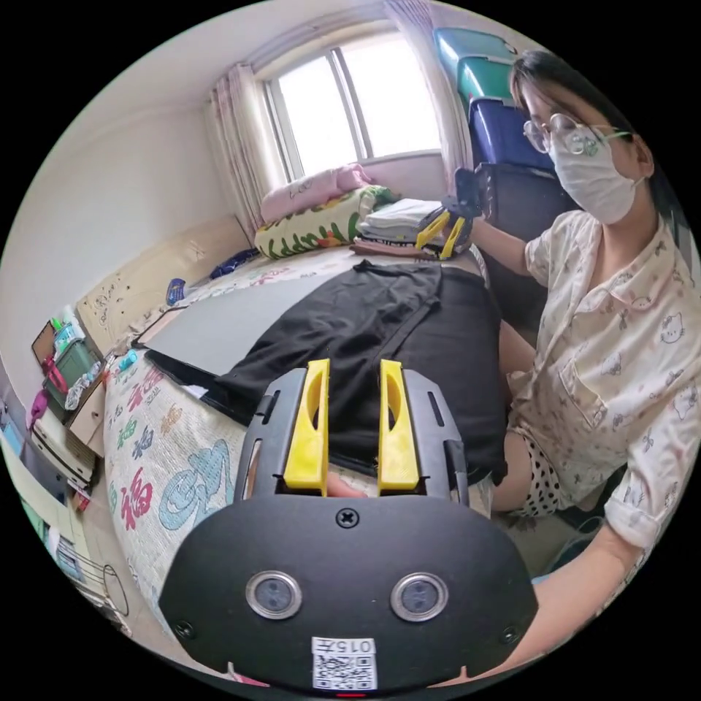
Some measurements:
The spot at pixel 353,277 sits 70.7 centimetres from the camera.
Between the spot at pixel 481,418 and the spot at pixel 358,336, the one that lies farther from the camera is the spot at pixel 358,336.
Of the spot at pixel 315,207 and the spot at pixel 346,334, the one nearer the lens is the spot at pixel 346,334.
